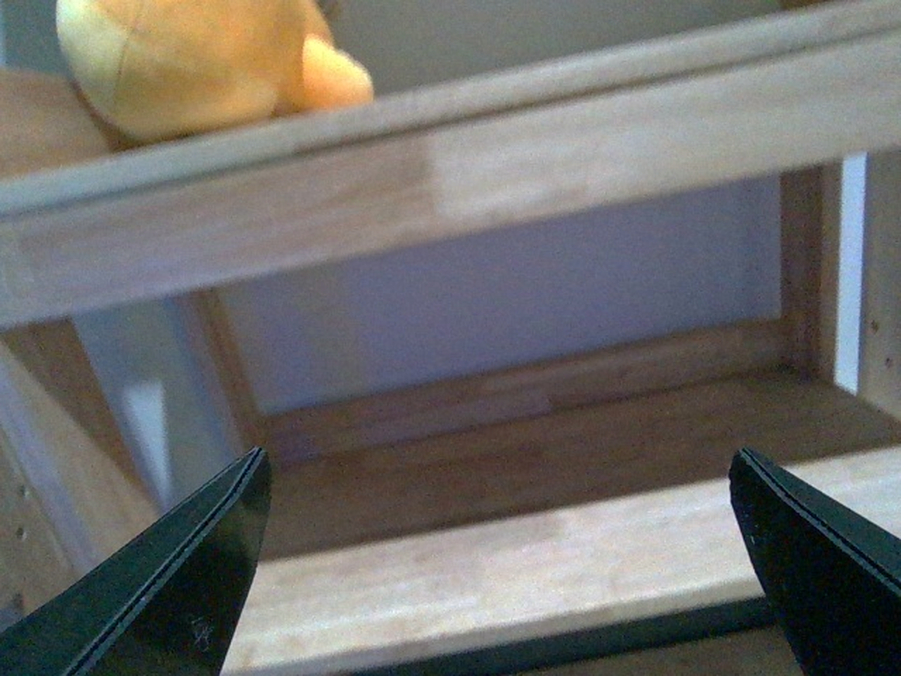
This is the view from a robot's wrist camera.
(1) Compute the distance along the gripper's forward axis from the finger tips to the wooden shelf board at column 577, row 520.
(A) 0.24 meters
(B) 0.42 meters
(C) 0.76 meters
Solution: A
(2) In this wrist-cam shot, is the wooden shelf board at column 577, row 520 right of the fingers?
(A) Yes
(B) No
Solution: A
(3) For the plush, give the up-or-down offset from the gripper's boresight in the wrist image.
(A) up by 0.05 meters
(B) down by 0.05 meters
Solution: A
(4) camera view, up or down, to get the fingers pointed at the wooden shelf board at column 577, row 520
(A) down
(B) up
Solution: A
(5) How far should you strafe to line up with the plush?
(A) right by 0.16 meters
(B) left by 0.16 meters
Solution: B
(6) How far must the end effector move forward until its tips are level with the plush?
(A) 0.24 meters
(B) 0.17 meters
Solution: A
